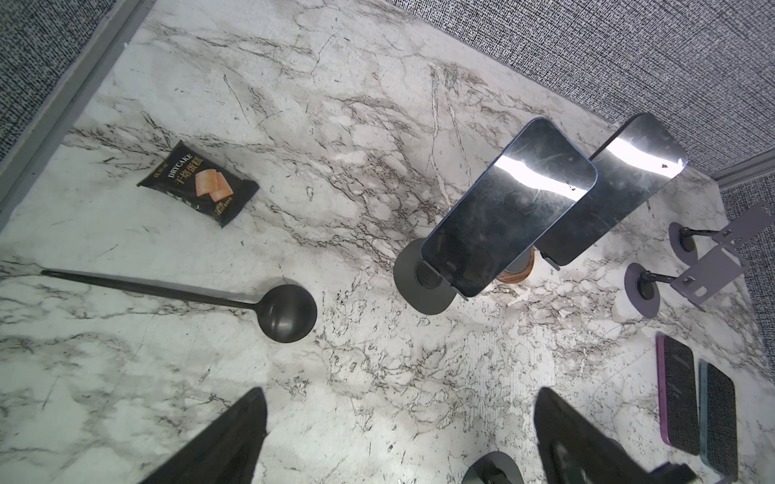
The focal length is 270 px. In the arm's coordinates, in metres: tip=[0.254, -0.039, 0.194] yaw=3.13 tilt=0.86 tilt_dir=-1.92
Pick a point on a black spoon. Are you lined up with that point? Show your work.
Black spoon: pixel (286, 308)
Where the gripper would land, going straight down: (327, 365)
Gap right in the picture ≈ -0.042 m
Gap up in the picture ≈ 0.046 m
Picture right, in the arm's axes = (cos(yaw), sin(yaw)) = (cos(3.13), sin(3.13)) = (-1.000, 0.012)
Picture up, in the arm's axes = (-sin(yaw), cos(yaw)) = (-0.012, -1.000)
Move = gap right × picture right + gap up × picture up = -0.042 × (-1.000, 0.012) + 0.046 × (-0.012, -1.000) = (0.041, -0.047) m
New position = tip + move = (0.254, -0.039) + (0.041, -0.047) = (0.295, -0.086) m
Length of the move = √(0.041² + (-0.047)²) = 0.062 m
Lined up (within 0.02 m)? 0.062 ≥ 0.02, so no
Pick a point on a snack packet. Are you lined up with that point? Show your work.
Snack packet: pixel (187, 175)
Where the gripper would land, going straight down: (327, 365)
Gap right in the picture ≈ -0.136 m
Gap up in the picture ≈ 0.149 m
Picture right, in the arm's axes = (cos(yaw), sin(yaw)) = (cos(3.13), sin(3.13)) = (-1.000, 0.012)
Picture up, in the arm's axes = (-sin(yaw), cos(yaw)) = (-0.012, -1.000)
Move = gap right × picture right + gap up × picture up = -0.136 × (-1.000, 0.012) + 0.149 × (-0.012, -1.000) = (0.134, -0.151) m
New position = tip + move = (0.254, -0.039) + (0.134, -0.151) = (0.388, -0.190) m
Length of the move = √(0.134² + (-0.151)²) = 0.202 m
Lined up (within 0.02 m)? 0.202 ≥ 0.02, so no
